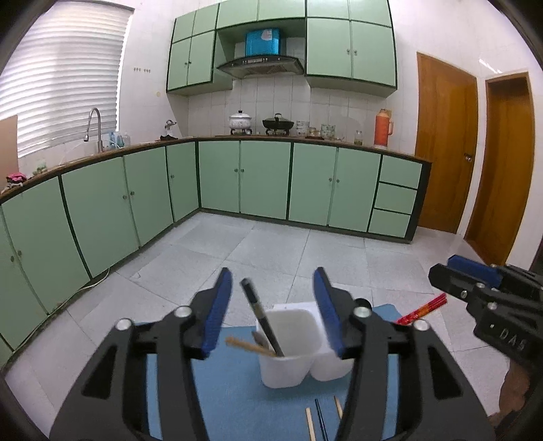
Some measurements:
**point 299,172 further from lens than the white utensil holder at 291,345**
yes

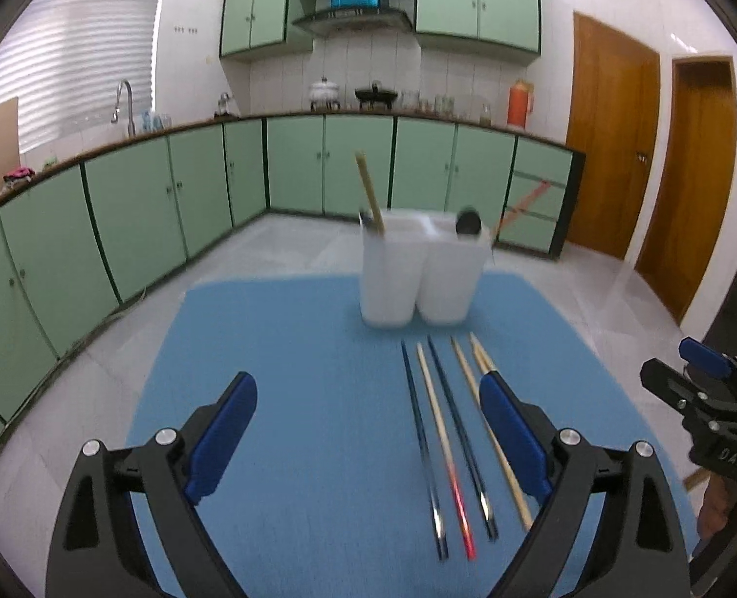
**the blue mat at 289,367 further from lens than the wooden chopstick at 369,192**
yes

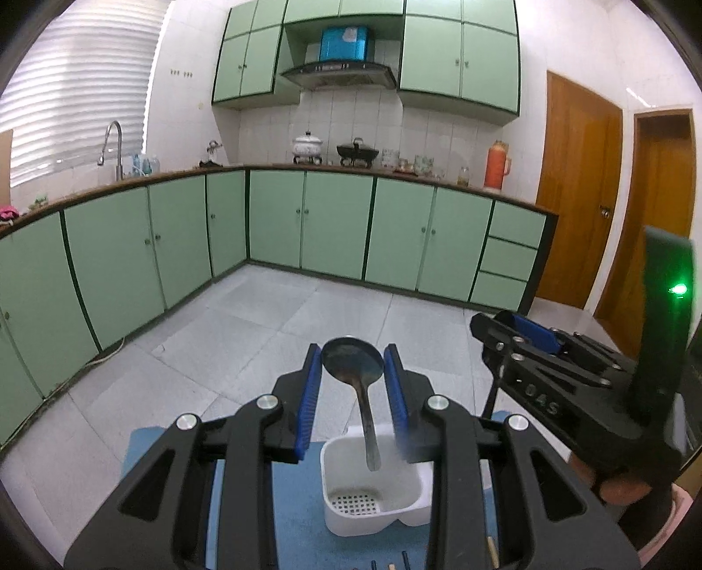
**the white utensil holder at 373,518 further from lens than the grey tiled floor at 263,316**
no

